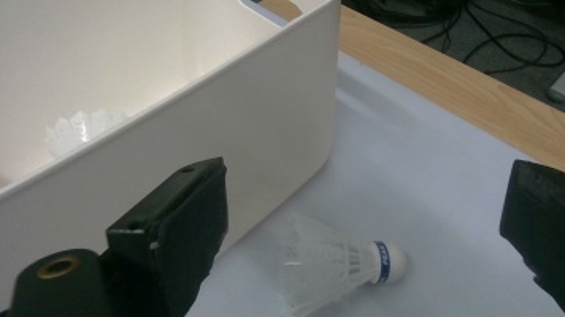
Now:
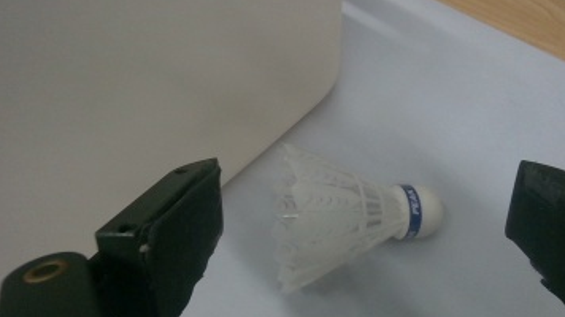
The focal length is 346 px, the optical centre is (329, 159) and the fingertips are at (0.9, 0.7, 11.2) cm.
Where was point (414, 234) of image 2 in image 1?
[384, 280]
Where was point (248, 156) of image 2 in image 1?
[258, 216]
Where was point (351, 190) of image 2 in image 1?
[338, 246]
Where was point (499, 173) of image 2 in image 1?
[453, 230]
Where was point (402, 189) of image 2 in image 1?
[376, 245]
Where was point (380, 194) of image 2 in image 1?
[359, 248]
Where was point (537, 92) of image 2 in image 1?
[483, 168]
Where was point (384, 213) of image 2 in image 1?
[362, 263]
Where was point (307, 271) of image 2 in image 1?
[303, 306]
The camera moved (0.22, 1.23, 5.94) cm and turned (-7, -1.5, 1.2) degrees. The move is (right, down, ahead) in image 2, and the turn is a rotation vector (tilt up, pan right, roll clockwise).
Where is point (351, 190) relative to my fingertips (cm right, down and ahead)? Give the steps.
Match in image 1: (338, 246)
Lens distortion: small
With the camera's turn undone = (338, 246) rotated by (7, 1.5, -1.2) degrees = (348, 202)
Disparity in y = 202 - 190 = 12 px
Pixels from centre = 202 - 159 = 43 px
Depth = (focal length * move down - pixels from centre * move ahead) / disparity = (346 * 1.23 - 43 * 5.94) / 12 = (425.58 - 255.42) / 12 = 170.16 / 12 = 14.2 cm
Right of the camera = (x - centre x) * depth / focal length = (351 - 329) * 14.2 / 346 = 0.9 cm
Down from the camera = (y - centre y) * depth / focal length = (190 - 159) * 14.2 / 346 = 1.3 cm
From the fingertips = (right, down, depth) - fingertips = (0.9, 1.3, 14.2) - (0.9, 0.7, 11.2) = (0.0, 0.6, 3.0) cm
Would closing now pinch that exact spot? no
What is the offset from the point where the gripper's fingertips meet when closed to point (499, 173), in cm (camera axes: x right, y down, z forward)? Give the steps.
Match in image 1: (453, 230)
Lens distortion: small
With the camera's turn undone = (453, 230) rotated by (7, 1.5, -1.2) degrees = (462, 185)
Disparity in x = 462 - 499 = -37 px
Pixels from centre = 462 - 329 = 133 px
Depth = (focal length * move right - pixels from centre * move ahead) / disparity = (346 * 0.22 - 133 * 5.94) / (-37) = (76.12 - 790.02) / (-37) = -713.9 / (-37) = 19.3 cm
Right of the camera = (x - centre x) * depth / focal length = (499 - 329) * 19.3 / 346 = 9.5 cm
Down from the camera = (y - centre y) * depth / focal length = (173 - 159) * 19.3 / 346 = 0.8 cm
From the fingertips = (right, down, depth) - fingertips = (9.5, 0.8, 19.3) - (0.9, 0.7, 11.2) = (8.6, 0.1, 8.1) cm
Would closing now pinch that exact spot? no
